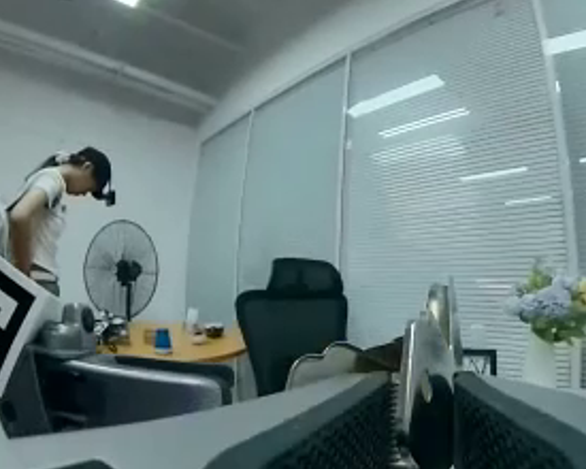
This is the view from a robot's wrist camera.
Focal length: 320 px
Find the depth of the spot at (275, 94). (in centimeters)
Around 236.1 centimeters.

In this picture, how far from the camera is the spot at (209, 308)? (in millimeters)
Its depth is about 2820 millimeters.

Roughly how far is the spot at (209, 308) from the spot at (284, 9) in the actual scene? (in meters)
Roughly 2.579 meters in a straight line.

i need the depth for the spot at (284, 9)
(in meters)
Close to 2.533 meters.

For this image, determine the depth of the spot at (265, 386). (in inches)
Depth: 48.9 inches.

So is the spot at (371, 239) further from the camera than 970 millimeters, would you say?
yes

